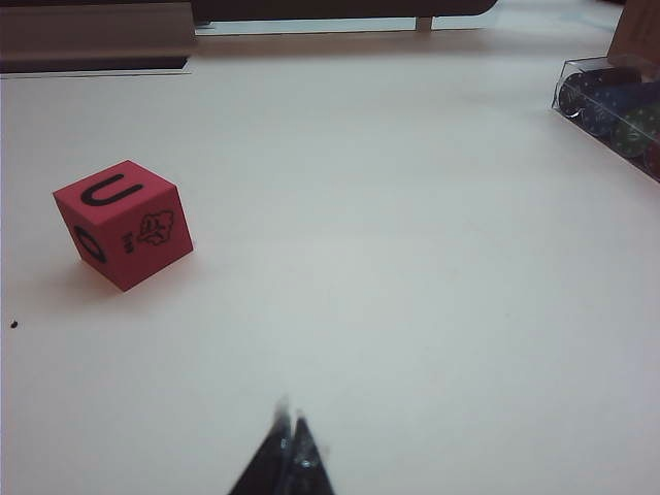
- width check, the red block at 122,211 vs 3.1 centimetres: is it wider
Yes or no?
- yes
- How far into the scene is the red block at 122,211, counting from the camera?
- 0.259 metres
